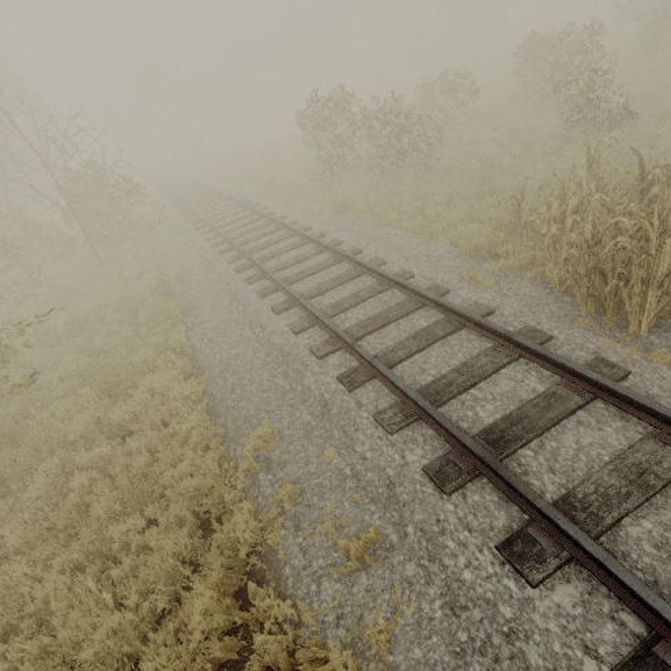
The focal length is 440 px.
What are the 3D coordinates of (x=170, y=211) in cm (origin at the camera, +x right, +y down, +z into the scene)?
(-771, -580, 2096)

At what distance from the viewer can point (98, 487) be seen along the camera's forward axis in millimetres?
6071

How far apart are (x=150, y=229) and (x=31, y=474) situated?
14.1 meters

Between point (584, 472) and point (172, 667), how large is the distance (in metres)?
4.06

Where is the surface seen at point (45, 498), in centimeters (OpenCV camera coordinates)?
(-410, 232, 629)

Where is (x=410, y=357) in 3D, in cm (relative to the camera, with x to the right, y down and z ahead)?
(104, 31, 599)

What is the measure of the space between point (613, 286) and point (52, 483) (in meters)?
8.29

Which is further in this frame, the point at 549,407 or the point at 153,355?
the point at 153,355

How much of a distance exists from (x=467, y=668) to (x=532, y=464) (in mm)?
1806

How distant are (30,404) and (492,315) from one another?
8885mm

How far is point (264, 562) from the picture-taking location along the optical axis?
449 cm

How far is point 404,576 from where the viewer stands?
3667mm

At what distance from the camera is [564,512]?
3.50 m

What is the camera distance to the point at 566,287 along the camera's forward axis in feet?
21.5

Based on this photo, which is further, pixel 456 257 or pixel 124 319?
pixel 124 319

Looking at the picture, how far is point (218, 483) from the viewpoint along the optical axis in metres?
5.35

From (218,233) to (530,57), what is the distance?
16461 mm

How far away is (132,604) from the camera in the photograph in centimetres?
427

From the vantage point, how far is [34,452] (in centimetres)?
680

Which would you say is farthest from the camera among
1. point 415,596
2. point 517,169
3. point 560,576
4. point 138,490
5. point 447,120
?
point 447,120

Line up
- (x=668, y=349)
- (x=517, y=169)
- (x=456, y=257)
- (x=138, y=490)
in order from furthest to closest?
(x=517, y=169), (x=456, y=257), (x=138, y=490), (x=668, y=349)
